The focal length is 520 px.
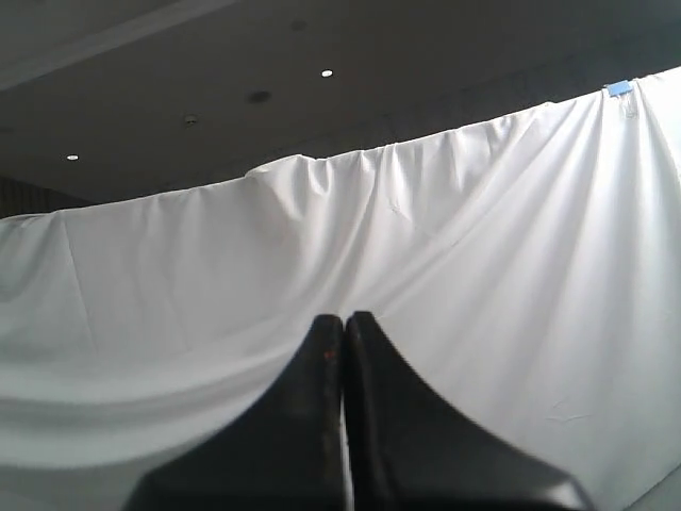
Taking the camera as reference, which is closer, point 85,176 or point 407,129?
point 407,129

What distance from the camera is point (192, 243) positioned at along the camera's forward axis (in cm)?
67.8

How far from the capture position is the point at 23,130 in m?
2.738

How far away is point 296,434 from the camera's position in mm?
69

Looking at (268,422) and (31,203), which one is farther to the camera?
(31,203)

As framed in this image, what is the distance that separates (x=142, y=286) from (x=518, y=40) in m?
2.401

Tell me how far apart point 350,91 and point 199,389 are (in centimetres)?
240.6

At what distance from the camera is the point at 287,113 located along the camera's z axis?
2.954 m

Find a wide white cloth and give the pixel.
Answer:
(478, 267)

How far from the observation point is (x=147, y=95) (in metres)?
2.588

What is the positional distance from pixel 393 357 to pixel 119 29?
247.7 cm

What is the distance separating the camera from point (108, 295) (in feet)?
2.196

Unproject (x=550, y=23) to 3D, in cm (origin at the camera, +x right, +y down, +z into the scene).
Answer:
(98.1, -96.2, 244.8)

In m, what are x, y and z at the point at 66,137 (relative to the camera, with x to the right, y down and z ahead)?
(-1.476, -0.509, 2.867)

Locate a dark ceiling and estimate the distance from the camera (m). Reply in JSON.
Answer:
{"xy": [161, 64], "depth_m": 2.375}

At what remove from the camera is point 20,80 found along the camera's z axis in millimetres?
2353

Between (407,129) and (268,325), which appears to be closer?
(268,325)

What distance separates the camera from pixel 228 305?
64.9cm

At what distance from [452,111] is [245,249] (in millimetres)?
2448
